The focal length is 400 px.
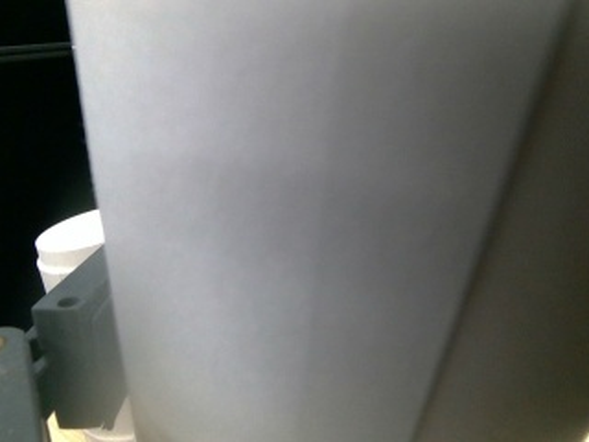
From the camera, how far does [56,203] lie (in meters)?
1.04

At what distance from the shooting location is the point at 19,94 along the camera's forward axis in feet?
3.23

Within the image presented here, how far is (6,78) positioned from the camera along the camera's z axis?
38.14 inches

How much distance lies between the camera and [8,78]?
3.184 ft

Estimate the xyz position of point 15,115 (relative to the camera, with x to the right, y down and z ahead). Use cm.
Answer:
(-70.0, -26.6, 98.0)

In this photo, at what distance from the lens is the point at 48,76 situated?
1022mm

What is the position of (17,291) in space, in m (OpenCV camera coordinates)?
(-0.700, 0.179, 0.985)

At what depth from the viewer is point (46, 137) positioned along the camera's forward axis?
1021mm

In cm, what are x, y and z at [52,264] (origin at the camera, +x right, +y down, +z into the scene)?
(-11.3, 2.0, 18.3)

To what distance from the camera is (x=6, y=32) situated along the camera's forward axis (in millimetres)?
983

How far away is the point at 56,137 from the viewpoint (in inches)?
40.66

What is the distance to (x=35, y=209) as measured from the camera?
39.70 inches
